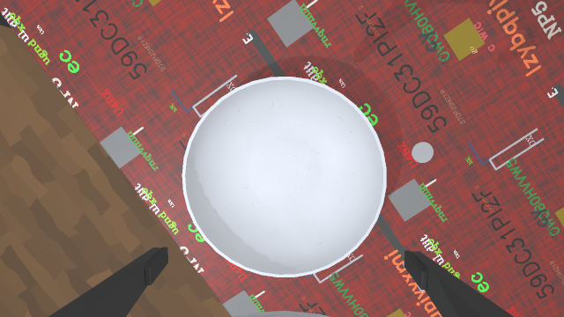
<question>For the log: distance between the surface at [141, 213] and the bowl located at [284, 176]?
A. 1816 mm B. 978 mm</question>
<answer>B</answer>
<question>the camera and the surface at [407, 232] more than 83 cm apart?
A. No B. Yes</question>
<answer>A</answer>
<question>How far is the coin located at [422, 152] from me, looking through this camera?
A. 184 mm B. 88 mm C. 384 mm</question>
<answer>C</answer>
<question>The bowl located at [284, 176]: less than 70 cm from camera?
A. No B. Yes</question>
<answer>B</answer>
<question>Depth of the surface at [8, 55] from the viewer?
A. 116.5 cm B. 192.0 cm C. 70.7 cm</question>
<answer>A</answer>
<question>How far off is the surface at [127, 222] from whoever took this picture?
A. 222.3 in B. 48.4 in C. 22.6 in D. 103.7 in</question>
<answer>B</answer>
